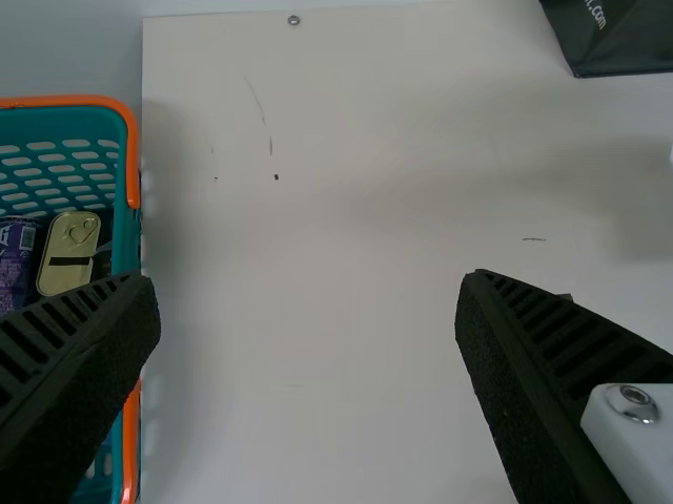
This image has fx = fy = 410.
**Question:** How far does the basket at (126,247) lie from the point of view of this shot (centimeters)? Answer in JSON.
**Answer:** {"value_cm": 30.2}

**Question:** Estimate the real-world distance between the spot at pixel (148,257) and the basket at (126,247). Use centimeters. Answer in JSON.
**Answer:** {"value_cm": 6.7}

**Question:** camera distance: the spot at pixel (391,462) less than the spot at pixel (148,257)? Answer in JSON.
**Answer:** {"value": true}

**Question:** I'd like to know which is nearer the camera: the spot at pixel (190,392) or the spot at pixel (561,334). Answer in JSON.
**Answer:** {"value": "spot at pixel (561,334)"}

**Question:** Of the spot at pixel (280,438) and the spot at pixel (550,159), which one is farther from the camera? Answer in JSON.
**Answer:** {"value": "spot at pixel (550,159)"}

